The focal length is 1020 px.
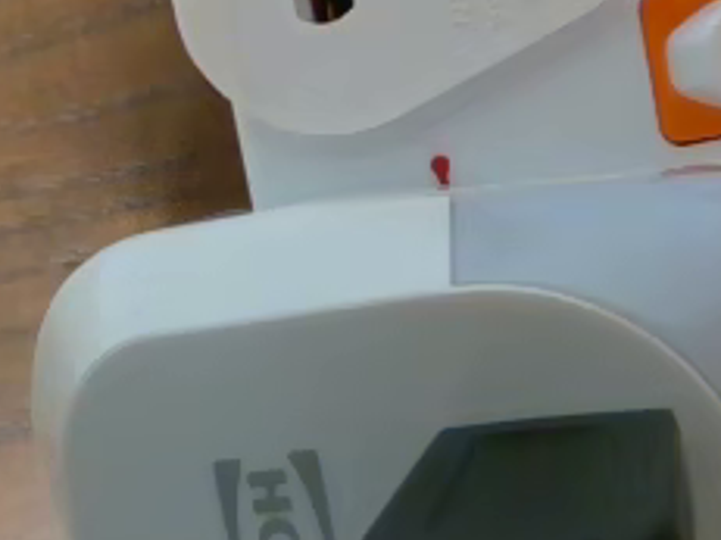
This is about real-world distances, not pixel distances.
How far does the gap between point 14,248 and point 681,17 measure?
9.4 cm

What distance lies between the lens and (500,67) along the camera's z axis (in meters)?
0.098

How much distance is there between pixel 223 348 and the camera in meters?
0.075

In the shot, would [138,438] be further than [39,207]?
No

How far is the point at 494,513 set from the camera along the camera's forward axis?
0.178ft

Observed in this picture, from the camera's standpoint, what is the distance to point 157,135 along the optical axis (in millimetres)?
134

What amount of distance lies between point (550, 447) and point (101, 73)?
0.303 ft

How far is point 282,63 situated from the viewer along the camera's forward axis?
101mm

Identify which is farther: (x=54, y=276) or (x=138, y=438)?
(x=54, y=276)

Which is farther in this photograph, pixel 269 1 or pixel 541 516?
pixel 269 1

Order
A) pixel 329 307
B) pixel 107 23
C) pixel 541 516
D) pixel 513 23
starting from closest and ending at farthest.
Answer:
pixel 541 516, pixel 329 307, pixel 513 23, pixel 107 23

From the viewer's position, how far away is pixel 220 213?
134mm

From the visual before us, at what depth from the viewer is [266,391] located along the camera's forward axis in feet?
0.245

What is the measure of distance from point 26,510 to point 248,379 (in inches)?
3.43

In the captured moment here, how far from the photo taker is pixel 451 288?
7.2cm

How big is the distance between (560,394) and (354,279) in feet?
0.053

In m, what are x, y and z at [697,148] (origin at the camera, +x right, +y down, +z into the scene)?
(0.032, -0.012, 0.099)

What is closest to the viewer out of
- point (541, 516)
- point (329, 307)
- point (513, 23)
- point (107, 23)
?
point (541, 516)

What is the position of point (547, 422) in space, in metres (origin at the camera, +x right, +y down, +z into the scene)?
(0.012, 0.010, 0.069)

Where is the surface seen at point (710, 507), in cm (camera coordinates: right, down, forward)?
(2.3, 1.5, 6.9)

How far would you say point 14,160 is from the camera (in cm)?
13.9

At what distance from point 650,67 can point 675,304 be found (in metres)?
0.035

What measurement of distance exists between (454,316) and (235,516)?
0.023 m
